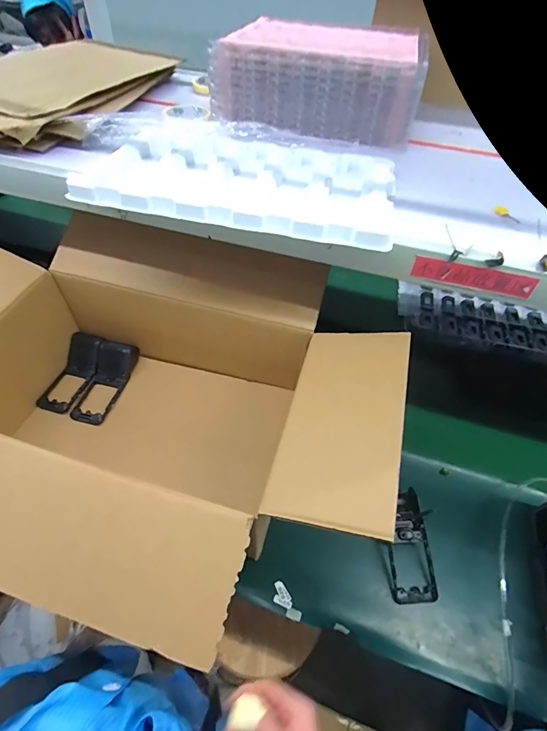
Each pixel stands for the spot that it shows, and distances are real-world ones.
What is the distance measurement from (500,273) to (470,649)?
1.918 ft

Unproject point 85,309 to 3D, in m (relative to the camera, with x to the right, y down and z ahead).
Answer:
(-0.390, -0.116, 0.762)

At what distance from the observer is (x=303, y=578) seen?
638mm

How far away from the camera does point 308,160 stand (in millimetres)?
593

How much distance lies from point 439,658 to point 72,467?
2.060 ft

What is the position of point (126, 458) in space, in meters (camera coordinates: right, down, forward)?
(-0.274, 0.173, 0.686)

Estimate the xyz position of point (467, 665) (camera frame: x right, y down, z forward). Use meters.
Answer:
(0.304, 0.469, 0.587)

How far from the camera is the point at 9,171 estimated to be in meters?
0.595

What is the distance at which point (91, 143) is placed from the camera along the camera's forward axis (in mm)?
608

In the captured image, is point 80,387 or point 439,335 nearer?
point 80,387

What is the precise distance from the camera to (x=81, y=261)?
2.294 feet

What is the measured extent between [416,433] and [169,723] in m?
0.796

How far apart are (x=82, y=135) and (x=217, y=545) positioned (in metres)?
0.649

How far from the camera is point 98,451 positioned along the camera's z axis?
2.281 feet

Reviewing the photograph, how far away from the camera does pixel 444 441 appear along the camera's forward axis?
0.982 metres

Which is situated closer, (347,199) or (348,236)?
(348,236)

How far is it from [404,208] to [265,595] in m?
0.647

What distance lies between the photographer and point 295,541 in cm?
66.3

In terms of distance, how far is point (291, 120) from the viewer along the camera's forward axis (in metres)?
0.664

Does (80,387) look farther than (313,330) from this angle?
Yes

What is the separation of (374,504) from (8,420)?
68.3 centimetres

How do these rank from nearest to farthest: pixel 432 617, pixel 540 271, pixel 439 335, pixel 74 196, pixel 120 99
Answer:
1. pixel 540 271
2. pixel 74 196
3. pixel 432 617
4. pixel 120 99
5. pixel 439 335

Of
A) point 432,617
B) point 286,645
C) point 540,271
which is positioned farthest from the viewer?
point 286,645
